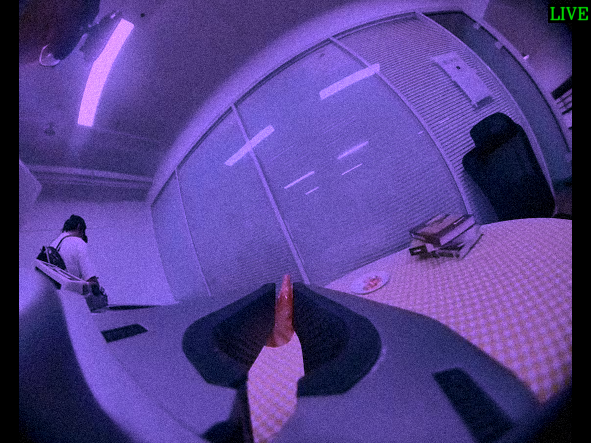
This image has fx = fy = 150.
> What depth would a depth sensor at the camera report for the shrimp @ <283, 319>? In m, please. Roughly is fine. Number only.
0.10
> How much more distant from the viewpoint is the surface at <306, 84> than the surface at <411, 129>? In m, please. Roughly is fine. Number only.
0.19
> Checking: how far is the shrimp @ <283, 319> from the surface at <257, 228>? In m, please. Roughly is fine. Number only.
1.02
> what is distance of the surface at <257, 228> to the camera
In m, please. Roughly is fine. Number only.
1.08
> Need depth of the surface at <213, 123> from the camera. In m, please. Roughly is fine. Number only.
1.19
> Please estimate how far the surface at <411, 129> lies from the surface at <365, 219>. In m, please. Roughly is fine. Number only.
0.63
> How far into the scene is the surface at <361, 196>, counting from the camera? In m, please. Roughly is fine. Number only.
0.83
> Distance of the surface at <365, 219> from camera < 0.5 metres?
no
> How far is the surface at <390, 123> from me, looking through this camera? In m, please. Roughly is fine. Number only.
0.72
